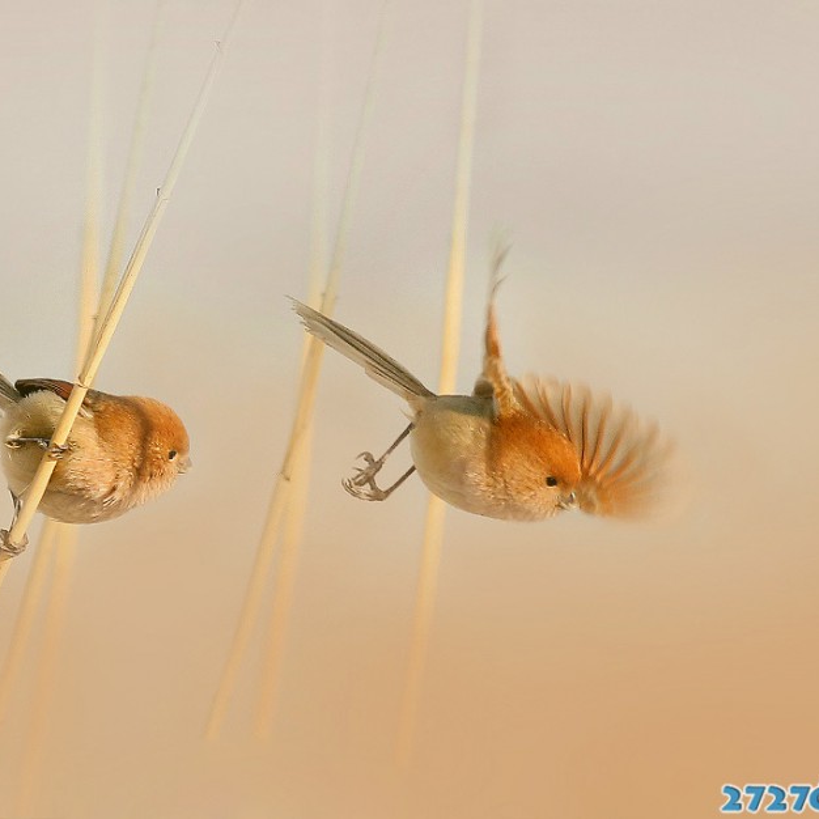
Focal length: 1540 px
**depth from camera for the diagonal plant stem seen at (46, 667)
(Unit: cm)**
roughly 56.5cm

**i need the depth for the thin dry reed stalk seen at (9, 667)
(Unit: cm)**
roughly 53.9cm

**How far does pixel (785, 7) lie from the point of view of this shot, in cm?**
roughly 61.4cm

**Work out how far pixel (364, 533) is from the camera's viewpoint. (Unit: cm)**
roughly 61.8cm

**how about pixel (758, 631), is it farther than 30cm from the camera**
yes

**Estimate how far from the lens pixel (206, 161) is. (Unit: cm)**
roughly 59.5cm

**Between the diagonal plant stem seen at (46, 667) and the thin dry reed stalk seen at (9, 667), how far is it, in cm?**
roughly 2.8cm

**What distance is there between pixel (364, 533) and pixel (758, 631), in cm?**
roughly 15.9cm

